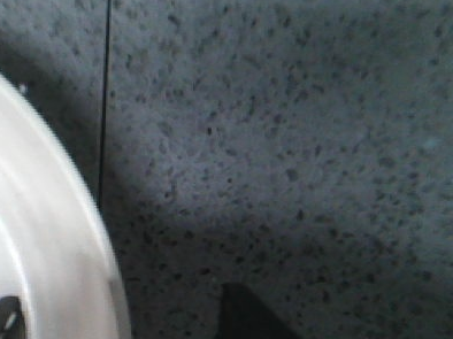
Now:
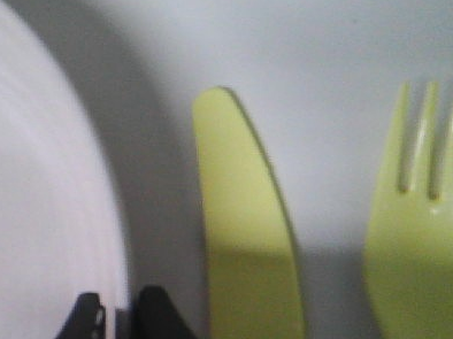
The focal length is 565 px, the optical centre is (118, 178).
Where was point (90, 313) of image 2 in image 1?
on the gripper
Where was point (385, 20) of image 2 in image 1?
out of view
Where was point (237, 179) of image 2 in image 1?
out of view
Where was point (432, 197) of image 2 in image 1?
out of view
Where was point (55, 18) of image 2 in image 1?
out of view
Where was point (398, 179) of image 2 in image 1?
out of view
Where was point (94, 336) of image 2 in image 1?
on the gripper
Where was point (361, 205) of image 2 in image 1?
out of view
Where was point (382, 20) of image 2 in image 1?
out of view
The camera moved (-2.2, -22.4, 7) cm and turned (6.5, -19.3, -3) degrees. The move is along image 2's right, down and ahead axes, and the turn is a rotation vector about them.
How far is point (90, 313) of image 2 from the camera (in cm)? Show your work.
In image 1: it moves with the camera, so can't triangulate
Estimated depth ~ 10.2 cm
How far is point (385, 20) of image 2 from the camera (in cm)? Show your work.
In image 1: out of view, so can't triangulate
Estimated depth ~ 13.9 cm
